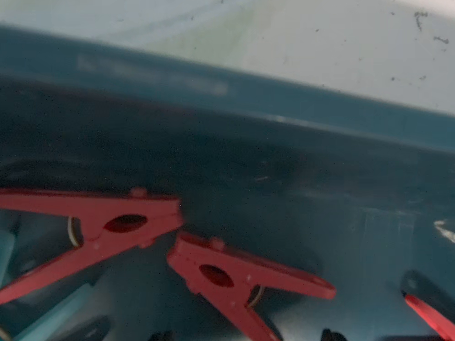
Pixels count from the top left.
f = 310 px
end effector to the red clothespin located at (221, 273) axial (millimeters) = 11
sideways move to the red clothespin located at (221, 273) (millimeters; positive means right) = -9
